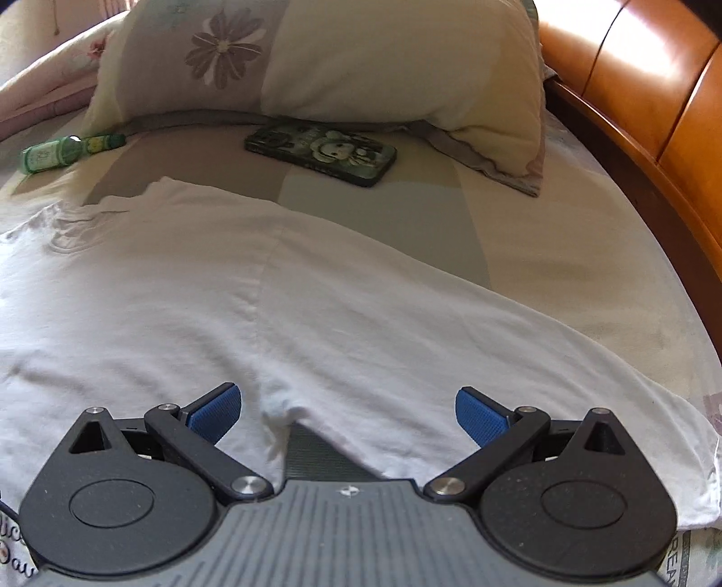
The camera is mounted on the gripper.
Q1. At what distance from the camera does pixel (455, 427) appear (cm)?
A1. 17.1 centimeters.

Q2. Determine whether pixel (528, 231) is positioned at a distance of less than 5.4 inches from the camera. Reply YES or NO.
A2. NO.

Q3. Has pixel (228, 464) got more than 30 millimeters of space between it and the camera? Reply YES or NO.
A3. YES.

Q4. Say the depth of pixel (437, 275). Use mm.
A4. 237 millimeters.

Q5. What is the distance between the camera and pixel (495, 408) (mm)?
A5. 102 millimeters.

